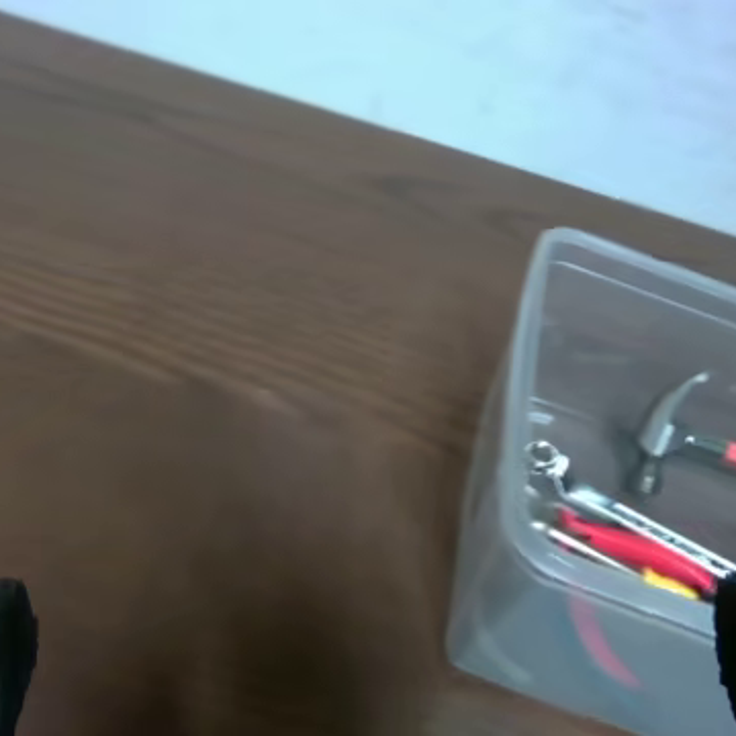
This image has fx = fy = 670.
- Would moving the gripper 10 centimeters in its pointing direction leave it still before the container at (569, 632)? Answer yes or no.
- No.
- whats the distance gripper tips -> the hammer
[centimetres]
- I estimate 27.2 centimeters.
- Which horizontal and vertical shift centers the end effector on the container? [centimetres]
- Shift 5.4 centimeters right and 8.9 centimeters down.
